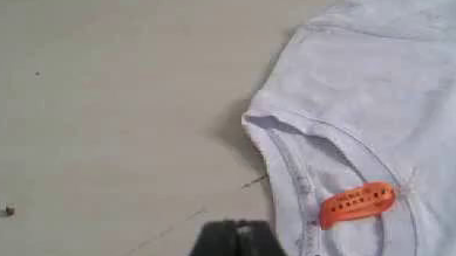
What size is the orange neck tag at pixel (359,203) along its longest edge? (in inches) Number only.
2.1
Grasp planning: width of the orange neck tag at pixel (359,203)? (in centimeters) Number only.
1.9
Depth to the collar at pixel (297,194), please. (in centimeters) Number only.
37.4
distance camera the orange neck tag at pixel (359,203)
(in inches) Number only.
13.8
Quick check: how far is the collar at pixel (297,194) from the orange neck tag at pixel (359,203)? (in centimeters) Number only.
4.2
